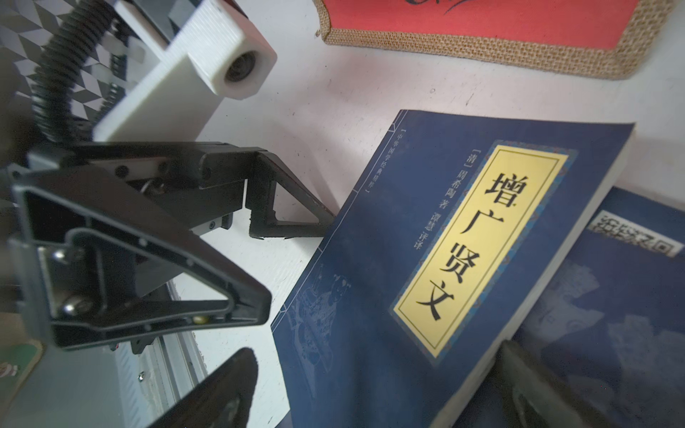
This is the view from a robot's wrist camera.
Left or right: where is the yellow label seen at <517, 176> relative to the jaws?
Right

Determine if the navy book seen at <474, 199> is positioned left of the end effector.
No

Where does the navy book seen at <474, 199> lie vertically with respect to the gripper's line of approach, according to the wrist camera in inches?
Up by 1.8 inches

How much farther forward along the gripper's axis is the navy book seen at <474, 199> than the fingertips in inches?
About 1.6 inches

